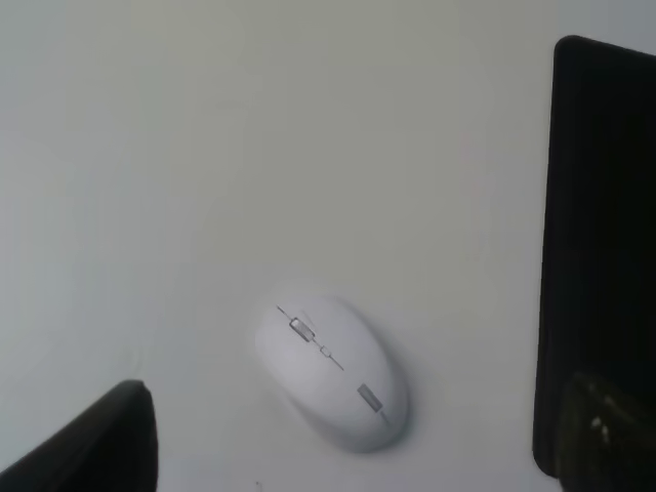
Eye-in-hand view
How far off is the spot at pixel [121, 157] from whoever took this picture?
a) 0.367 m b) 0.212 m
a)
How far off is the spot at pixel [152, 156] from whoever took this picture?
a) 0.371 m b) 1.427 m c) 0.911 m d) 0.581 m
a)
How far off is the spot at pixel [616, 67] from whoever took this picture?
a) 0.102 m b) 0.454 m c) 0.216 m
b)
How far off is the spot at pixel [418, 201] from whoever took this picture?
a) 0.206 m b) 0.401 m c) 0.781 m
b)
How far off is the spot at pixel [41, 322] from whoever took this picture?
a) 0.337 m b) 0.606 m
a)
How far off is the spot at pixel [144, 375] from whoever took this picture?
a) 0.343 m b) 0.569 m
a)
